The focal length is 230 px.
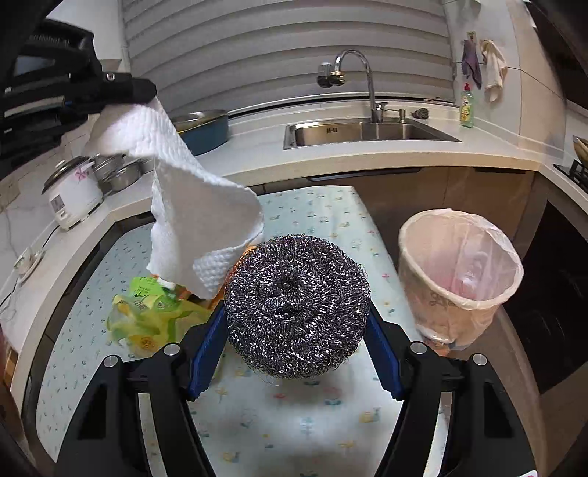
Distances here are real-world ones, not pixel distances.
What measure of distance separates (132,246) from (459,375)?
65.2 centimetres

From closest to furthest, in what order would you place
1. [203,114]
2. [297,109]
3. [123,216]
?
[123,216] < [203,114] < [297,109]

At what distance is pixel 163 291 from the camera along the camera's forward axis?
290 millimetres

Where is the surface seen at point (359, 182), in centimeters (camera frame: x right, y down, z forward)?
(15.8, -16.0, 53.2)

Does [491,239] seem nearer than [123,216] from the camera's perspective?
Yes

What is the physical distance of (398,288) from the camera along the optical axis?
267 millimetres

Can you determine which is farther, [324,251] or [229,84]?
[229,84]

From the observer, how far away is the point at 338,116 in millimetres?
912

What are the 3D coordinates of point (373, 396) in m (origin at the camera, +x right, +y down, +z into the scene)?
(0.073, 0.141, 0.172)

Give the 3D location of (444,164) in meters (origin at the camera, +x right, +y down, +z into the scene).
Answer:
(0.393, -0.217, 0.480)

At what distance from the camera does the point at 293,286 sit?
0.329 ft

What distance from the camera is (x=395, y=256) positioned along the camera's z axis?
27.57 inches

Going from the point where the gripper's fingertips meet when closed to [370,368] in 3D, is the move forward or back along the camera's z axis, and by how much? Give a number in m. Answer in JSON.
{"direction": "forward", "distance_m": 0.066}

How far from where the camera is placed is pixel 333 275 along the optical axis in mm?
103

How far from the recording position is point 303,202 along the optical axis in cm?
47.1

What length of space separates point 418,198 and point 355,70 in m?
0.732

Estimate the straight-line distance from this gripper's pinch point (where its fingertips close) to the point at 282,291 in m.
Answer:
0.035

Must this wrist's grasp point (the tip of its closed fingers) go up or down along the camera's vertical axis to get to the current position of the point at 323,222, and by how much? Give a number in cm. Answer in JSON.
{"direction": "up", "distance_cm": 7.9}

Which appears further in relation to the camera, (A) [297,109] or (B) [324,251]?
(A) [297,109]

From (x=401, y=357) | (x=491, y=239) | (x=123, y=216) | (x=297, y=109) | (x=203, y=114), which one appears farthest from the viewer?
(x=297, y=109)

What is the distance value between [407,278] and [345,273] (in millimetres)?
282

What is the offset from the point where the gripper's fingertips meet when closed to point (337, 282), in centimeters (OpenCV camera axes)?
(1.8, -2.0, -2.8)

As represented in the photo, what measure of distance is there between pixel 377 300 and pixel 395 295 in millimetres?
23

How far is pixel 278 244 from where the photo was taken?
114 mm

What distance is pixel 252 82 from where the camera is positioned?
0.840 meters

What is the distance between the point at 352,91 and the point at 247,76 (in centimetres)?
49.6

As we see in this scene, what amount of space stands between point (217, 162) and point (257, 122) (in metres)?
0.447
